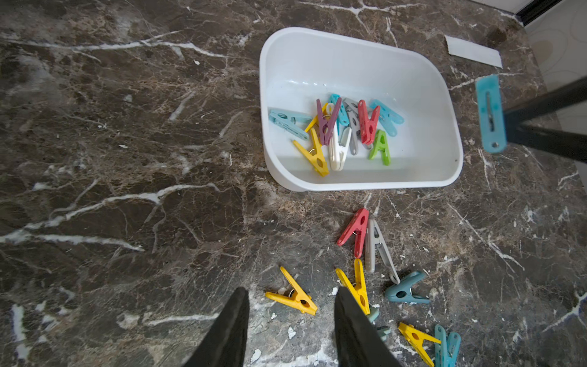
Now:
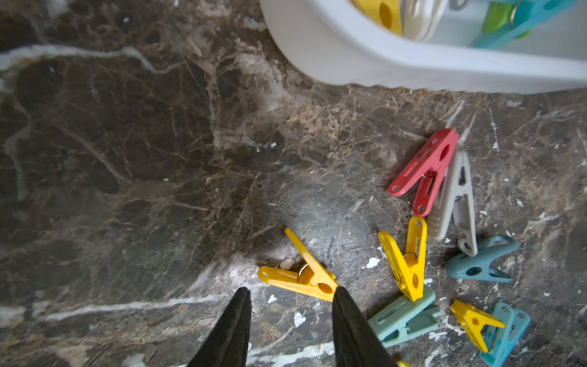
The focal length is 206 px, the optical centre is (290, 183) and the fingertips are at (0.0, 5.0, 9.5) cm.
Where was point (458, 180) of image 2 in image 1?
[374, 235]
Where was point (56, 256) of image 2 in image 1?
[161, 284]
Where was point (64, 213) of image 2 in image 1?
[170, 260]
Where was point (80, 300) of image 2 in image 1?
[167, 312]
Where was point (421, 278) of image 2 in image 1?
[366, 299]
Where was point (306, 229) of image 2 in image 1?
[292, 268]
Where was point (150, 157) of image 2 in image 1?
[213, 230]
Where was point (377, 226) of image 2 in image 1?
[334, 265]
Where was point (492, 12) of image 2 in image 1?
[370, 153]
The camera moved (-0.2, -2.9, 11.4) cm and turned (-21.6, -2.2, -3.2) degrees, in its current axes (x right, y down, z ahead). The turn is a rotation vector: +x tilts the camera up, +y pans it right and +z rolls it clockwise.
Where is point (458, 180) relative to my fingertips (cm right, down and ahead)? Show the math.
In image 1: (374, 235)
Lens distortion: small
Corrected for the turn = (374, 235) rotated by (21.6, 2.2, 3.2) degrees = (380, 161)
Disparity in x = 380 - 458 = -78 px
Pixels from centre = 380 - 290 = 90 px
Depth = (focal length * move right - pixels from centre * move ahead) / disparity = (206 * (-0.2) - 90 * 11.4) / (-78) = (-41.2 - 1026) / (-78) = -1067.2 / (-78) = 13.7 cm
Right of the camera = (x - centre x) * depth / focal length = (458 - 290) * 13.7 / 206 = 11.2 cm
Down from the camera = (y - centre y) * depth / focal length = (180 - 183) * 13.7 / 206 = -0.2 cm
Offset = (right, down, depth) - fingertips = (11.2, -0.2, 13.7) - (0.0, 5.0, 9.5) = (11.2, -5.2, 4.2) cm
Would closing now pinch that exact spot? no
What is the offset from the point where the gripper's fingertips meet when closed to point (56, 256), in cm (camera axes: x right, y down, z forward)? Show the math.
In image 1: (161, 284)
Lens distortion: small
Corrected for the turn = (161, 284) rotated by (21.6, 2.2, 3.2) degrees = (180, 192)
Disparity in x = 180 - 56 = 124 px
Pixels from centre = 180 - 290 = -110 px
Depth = (focal length * move right - pixels from centre * move ahead) / disparity = (206 * (-0.2) - (-110) * 11.4) / 124 = (-41.2 - (-1254)) / 124 = 1212.8 / 124 = 9.8 cm
Right of the camera ≈ -11.2 cm
Down from the camera ≈ 3.3 cm
Offset = (right, down, depth) - fingertips = (-11.2, 3.3, 9.8) - (0.0, 5.0, 9.5) = (-11.2, -1.7, 0.3) cm
Would closing now pinch that exact spot? no
